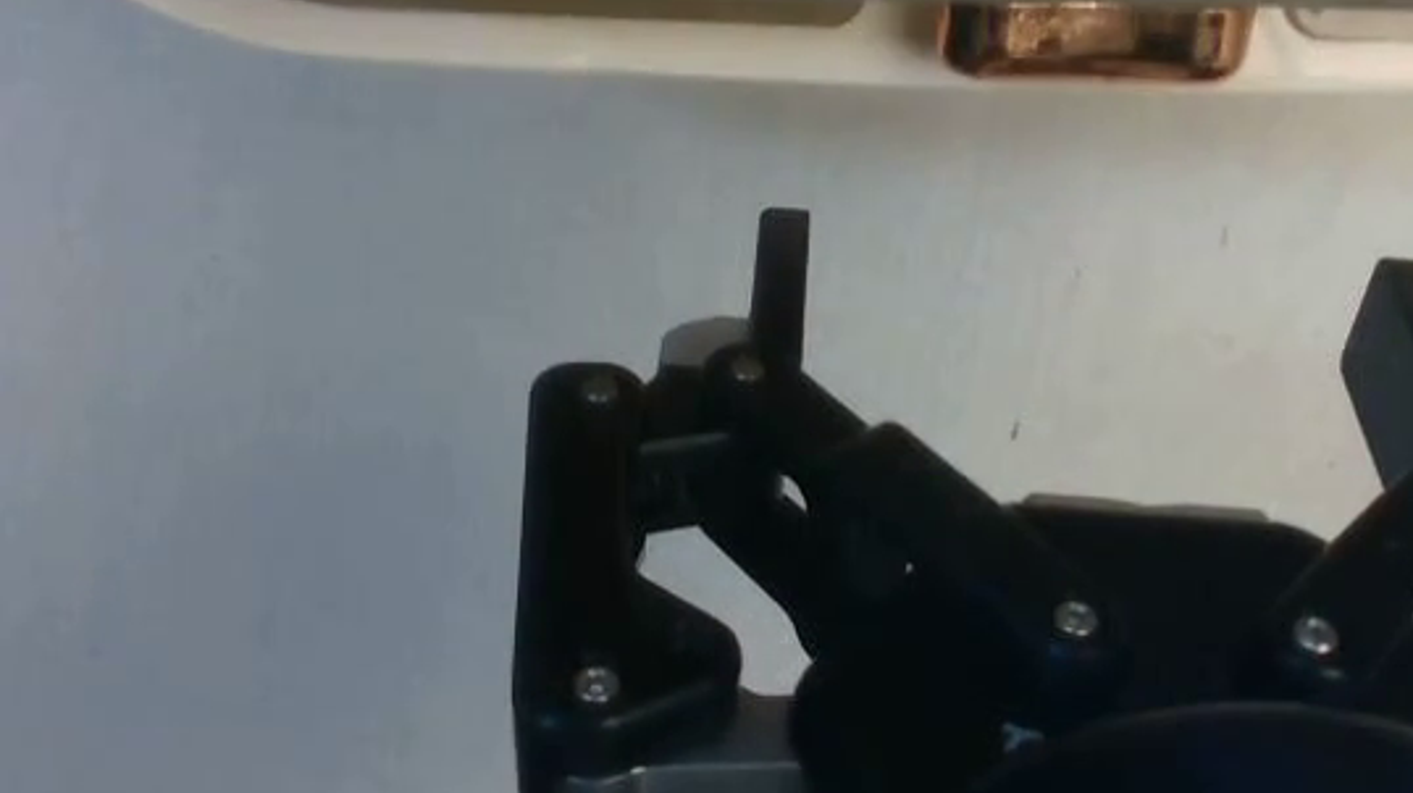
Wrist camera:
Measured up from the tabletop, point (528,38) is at 14.0 centimetres.
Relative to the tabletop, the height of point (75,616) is 0.0 centimetres.
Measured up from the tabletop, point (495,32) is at 14.1 centimetres.
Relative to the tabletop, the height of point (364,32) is 14.1 centimetres.
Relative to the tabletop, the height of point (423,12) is 14.3 centimetres.
